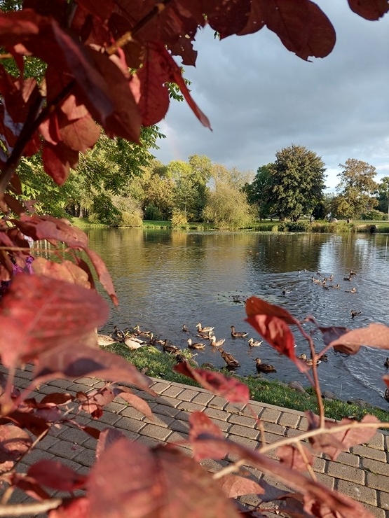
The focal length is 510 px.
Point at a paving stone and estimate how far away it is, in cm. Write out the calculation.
Location: (357, 492)
Opposite edges: (337, 484), (376, 500)
Size in the image = √((376 - 337)² + (500 - 484)²) = 42 px
True size ≈ 18.0 cm
Distance from the camera = focal length × true size / size in the image = 510 × 18.0 / 42 = 218.6 cm
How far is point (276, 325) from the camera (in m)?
1.207
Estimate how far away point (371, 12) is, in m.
1.214
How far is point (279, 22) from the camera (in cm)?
120.7
